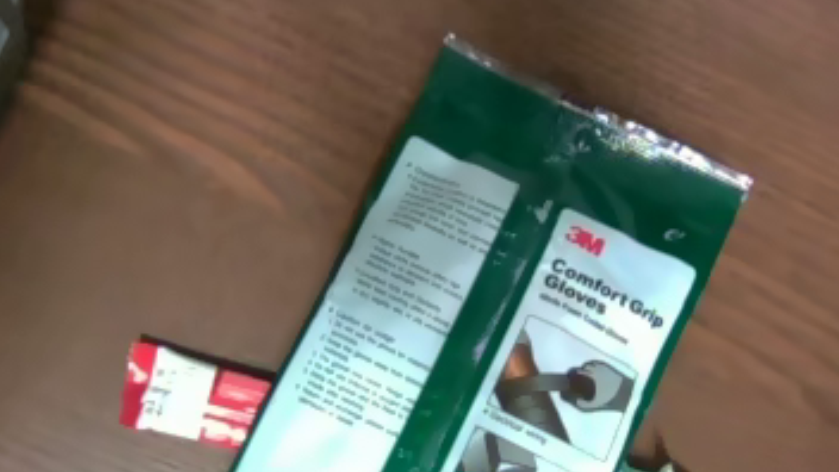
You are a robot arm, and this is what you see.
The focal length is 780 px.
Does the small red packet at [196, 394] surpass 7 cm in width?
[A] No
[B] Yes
A
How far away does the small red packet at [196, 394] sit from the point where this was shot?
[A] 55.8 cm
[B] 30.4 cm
B
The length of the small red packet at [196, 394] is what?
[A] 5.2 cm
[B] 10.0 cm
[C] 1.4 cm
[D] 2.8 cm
A
